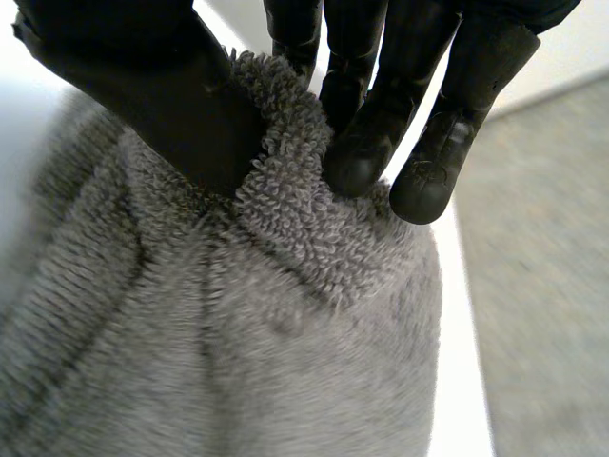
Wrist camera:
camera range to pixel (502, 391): 59.1 centimeters
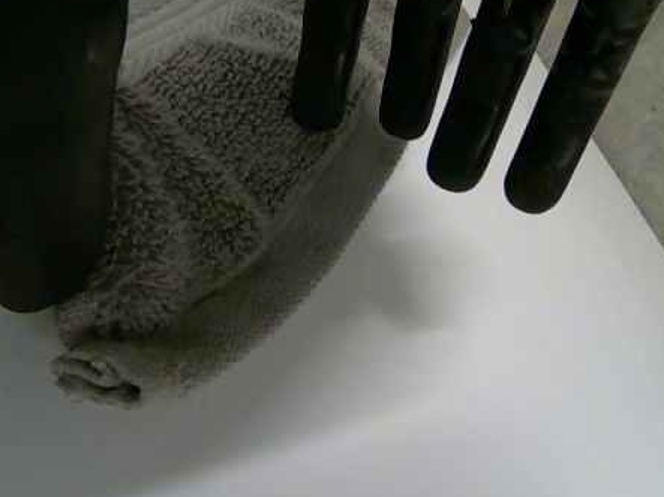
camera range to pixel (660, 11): 50.7 centimeters
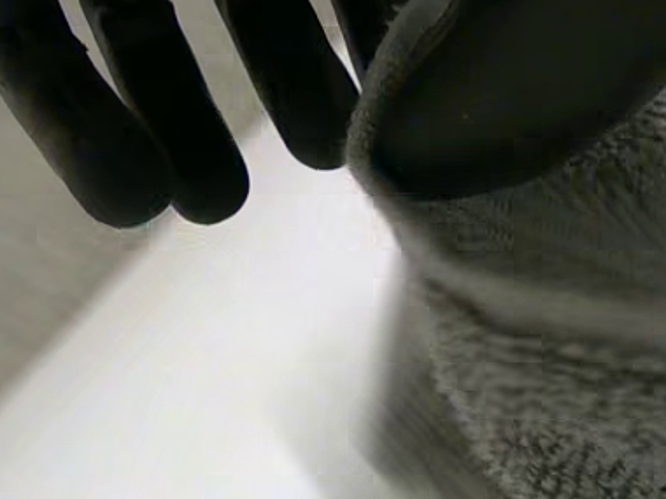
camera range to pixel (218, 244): 52.0 centimeters
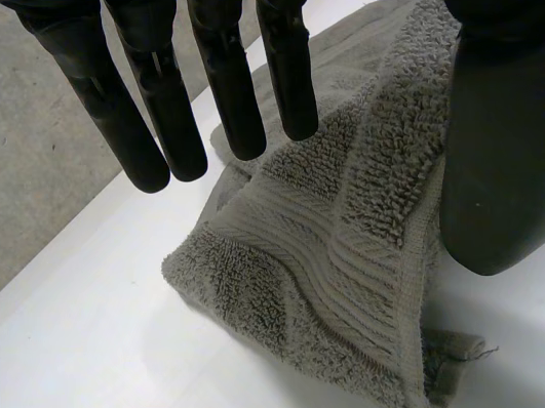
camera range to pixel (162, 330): 27.7 centimeters
